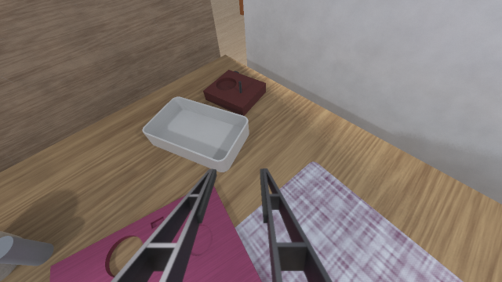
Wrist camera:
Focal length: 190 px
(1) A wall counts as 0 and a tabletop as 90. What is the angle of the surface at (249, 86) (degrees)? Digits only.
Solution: 90
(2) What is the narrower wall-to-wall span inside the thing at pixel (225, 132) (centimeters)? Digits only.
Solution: 10
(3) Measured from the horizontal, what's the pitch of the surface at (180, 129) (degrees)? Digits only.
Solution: 0
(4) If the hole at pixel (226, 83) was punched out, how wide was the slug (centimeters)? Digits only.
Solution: 4
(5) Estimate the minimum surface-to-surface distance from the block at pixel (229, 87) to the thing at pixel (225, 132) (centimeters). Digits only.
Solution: 3
